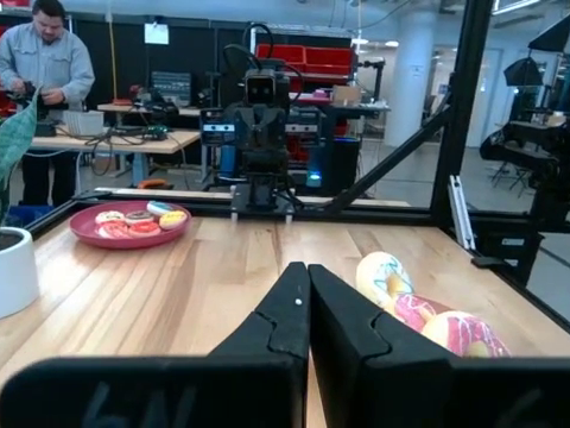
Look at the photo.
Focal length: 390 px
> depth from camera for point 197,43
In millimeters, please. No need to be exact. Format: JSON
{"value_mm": 4020}
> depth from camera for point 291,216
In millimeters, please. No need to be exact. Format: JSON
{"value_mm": 758}
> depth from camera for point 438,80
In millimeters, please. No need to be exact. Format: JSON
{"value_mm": 4671}
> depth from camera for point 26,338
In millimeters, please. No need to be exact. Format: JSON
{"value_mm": 377}
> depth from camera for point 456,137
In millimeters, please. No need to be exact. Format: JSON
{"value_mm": 734}
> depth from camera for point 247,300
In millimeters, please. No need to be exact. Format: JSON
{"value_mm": 475}
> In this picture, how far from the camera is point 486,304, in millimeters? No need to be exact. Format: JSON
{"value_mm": 501}
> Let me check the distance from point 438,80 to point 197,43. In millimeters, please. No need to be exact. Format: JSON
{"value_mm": 2845}
